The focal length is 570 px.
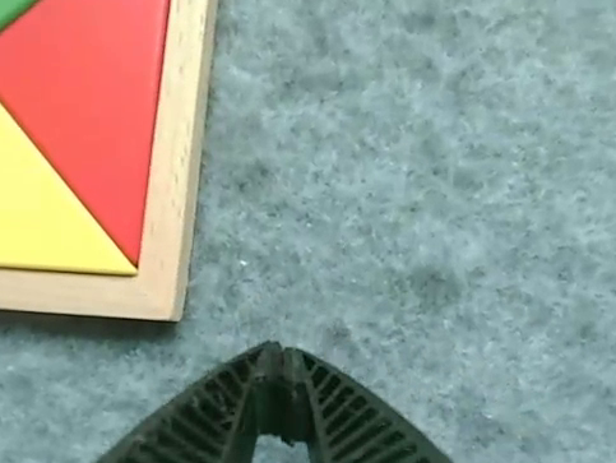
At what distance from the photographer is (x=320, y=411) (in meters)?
0.101

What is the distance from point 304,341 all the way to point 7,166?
0.272ft

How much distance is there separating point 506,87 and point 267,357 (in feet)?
0.294

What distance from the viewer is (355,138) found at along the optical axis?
14.6 cm

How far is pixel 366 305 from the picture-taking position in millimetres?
138

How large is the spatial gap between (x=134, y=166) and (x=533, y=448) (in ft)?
0.374

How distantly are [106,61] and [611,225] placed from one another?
0.129 metres

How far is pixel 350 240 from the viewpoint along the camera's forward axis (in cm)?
14.2

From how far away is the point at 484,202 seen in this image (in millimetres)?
141

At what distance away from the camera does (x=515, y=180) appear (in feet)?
0.463

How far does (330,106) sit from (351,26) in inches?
0.88

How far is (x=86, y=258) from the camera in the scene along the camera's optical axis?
0.136 meters

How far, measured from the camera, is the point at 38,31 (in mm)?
146

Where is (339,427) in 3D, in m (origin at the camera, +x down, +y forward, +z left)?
(0.034, 0.098, -0.006)

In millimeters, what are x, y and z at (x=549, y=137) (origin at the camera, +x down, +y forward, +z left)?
(-23, 142, -60)

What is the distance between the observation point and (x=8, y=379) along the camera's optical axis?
0.141m

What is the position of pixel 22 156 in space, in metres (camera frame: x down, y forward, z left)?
(-0.018, 0.141, 0.069)

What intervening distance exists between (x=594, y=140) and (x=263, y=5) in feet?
0.300
